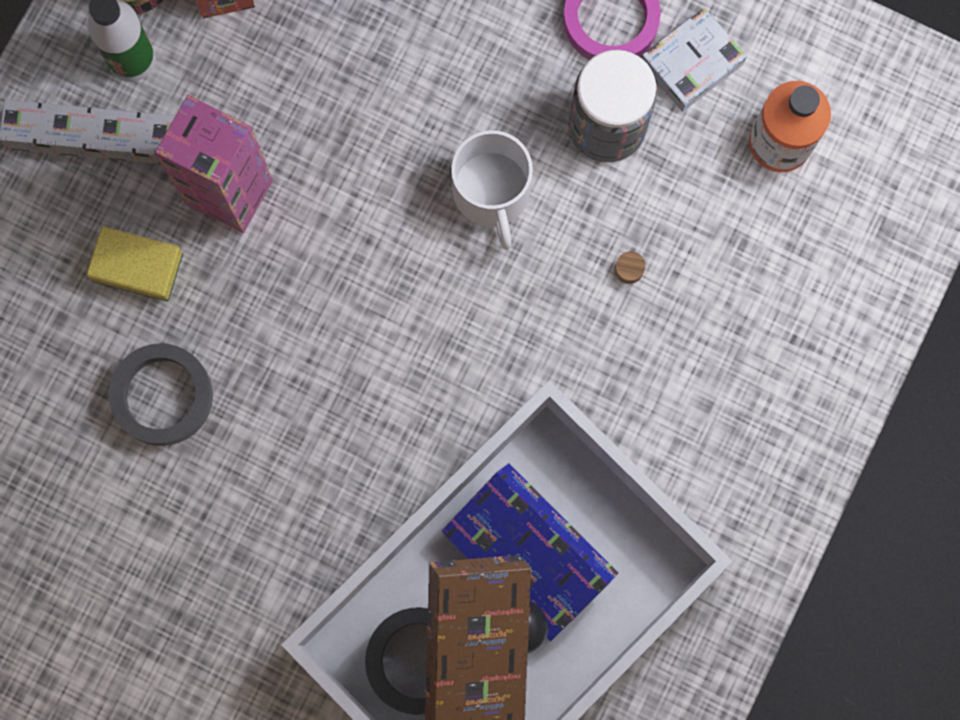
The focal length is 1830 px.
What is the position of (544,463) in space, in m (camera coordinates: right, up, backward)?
(0.068, -0.109, -1.930)

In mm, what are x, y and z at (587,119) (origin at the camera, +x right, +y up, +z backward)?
(110, 247, -1875)

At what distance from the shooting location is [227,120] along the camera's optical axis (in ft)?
5.864

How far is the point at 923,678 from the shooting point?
2.825 metres

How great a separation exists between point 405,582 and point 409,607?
26 millimetres

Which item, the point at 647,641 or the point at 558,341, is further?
the point at 558,341

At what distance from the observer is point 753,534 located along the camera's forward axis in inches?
75.66

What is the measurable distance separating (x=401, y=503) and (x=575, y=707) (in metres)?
0.285

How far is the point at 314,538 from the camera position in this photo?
1.919 meters

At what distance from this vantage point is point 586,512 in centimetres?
192.2

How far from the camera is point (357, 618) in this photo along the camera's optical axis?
1902mm

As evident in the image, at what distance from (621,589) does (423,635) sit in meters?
0.212

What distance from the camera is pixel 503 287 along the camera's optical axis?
196.5cm

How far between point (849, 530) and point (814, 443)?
3.176 feet

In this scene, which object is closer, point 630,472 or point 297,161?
point 630,472

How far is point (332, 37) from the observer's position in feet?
6.602
